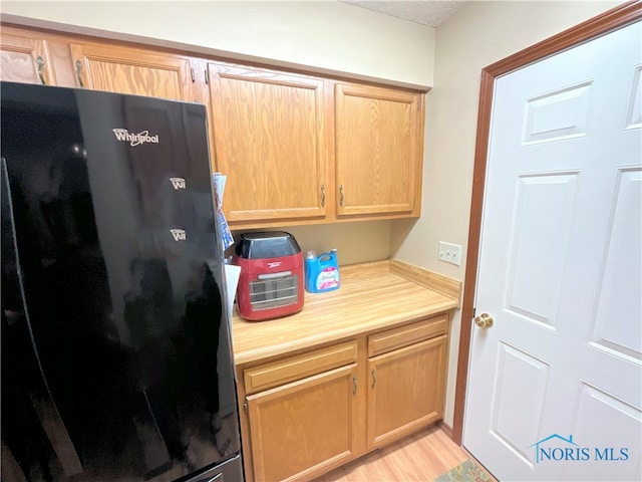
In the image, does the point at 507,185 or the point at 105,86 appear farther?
the point at 507,185

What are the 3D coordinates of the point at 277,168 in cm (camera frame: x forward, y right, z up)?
(130, -20, 34)

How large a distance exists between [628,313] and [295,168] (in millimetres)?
1346

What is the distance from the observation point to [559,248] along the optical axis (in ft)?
3.50

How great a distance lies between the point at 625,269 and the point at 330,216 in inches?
44.0

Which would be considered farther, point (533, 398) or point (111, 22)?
point (533, 398)

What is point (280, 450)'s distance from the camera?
1.23m

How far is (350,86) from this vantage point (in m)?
1.38

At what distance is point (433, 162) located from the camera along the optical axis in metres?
1.57

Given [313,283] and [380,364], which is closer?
[380,364]

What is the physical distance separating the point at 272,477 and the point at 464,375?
1.09 m

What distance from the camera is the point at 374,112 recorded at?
1.46 m

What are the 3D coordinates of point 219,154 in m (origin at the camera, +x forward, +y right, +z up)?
(1.18, -0.43, 0.37)

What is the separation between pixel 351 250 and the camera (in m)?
1.91

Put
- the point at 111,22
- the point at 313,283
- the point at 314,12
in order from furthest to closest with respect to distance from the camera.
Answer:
the point at 313,283
the point at 314,12
the point at 111,22

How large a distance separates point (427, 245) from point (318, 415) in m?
1.08

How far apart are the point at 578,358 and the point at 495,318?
0.32m

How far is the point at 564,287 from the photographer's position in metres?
1.07

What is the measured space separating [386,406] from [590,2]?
71.4 inches

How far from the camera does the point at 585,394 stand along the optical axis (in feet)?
3.44

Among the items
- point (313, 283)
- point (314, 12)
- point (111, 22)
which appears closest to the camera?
point (111, 22)

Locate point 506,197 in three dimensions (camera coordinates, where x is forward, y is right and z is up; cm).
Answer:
(123, 82, 19)

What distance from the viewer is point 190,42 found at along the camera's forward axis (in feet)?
3.43
